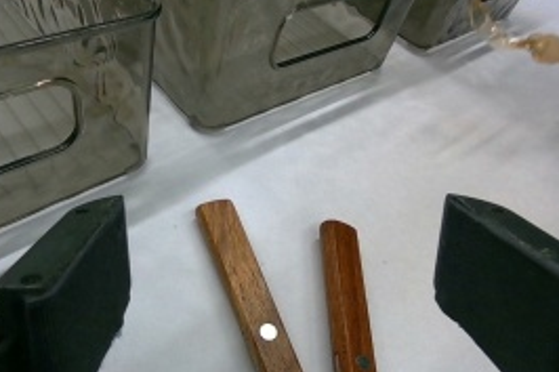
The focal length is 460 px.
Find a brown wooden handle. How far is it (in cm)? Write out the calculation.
Pixel: (265, 333)
Edge pixels: (243, 331), (278, 317)
Size in pixels = sqrt((278 - 243)^2 + (331 - 317)^2) = 38 px
Physical size: about 1.3 cm
Depth = focal length * physical size / size in pixels = 460 * 1.3 / 38 = 15.7 cm
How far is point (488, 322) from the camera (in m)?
0.084
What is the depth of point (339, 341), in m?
0.159
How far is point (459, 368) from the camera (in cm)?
17.2
